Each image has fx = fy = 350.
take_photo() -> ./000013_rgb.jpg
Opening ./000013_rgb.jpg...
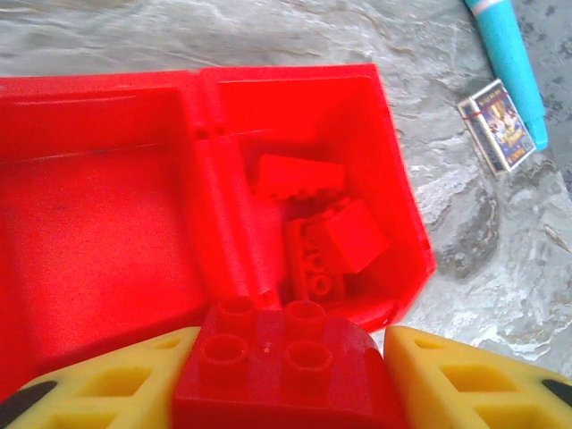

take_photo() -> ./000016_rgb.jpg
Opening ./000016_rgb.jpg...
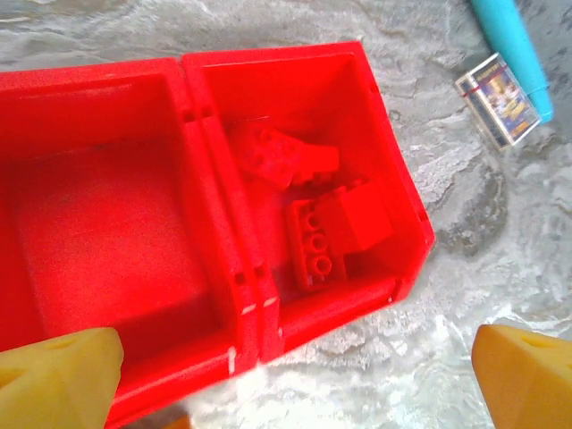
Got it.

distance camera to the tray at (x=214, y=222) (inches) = 7.0
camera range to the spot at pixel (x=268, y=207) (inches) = 10.4
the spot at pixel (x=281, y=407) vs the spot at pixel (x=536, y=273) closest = spot at pixel (x=281, y=407)
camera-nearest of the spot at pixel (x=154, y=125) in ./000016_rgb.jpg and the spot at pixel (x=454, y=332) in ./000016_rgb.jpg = spot at pixel (x=154, y=125) in ./000016_rgb.jpg
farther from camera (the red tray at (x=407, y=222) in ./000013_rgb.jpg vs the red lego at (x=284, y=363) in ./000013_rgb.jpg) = red tray
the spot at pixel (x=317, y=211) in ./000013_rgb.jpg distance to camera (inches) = 10.9
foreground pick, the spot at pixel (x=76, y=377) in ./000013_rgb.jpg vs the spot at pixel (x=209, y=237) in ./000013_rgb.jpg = spot at pixel (x=76, y=377) in ./000013_rgb.jpg
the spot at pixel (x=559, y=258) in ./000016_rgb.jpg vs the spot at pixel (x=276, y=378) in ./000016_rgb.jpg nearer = spot at pixel (x=276, y=378) in ./000016_rgb.jpg
